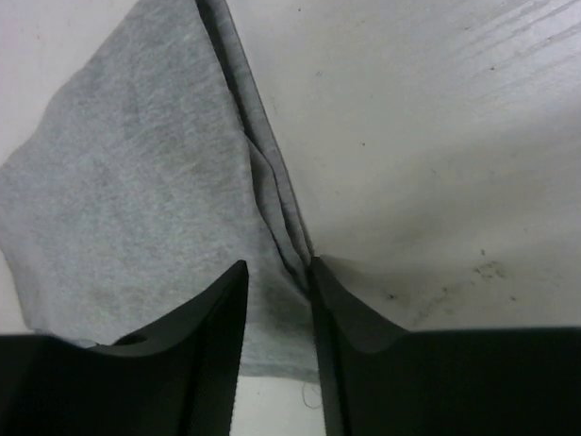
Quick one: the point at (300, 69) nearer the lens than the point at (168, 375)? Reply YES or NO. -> NO
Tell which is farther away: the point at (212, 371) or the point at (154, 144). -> point at (154, 144)
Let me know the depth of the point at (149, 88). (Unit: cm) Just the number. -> 18.7
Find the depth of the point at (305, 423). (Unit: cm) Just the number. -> 18.2
